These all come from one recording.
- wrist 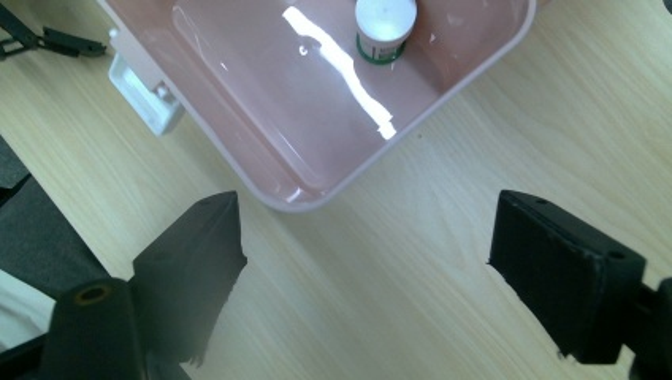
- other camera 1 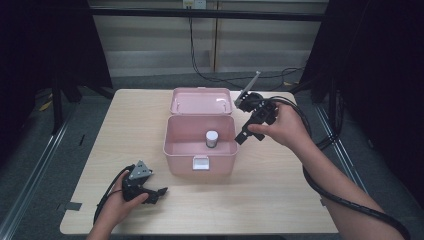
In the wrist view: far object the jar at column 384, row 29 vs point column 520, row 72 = point column 520, row 72
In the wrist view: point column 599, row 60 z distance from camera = 27.1 cm
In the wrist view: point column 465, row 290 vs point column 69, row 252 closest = point column 465, row 290
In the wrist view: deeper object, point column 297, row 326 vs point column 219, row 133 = point column 297, row 326
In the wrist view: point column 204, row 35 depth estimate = 28.6 cm
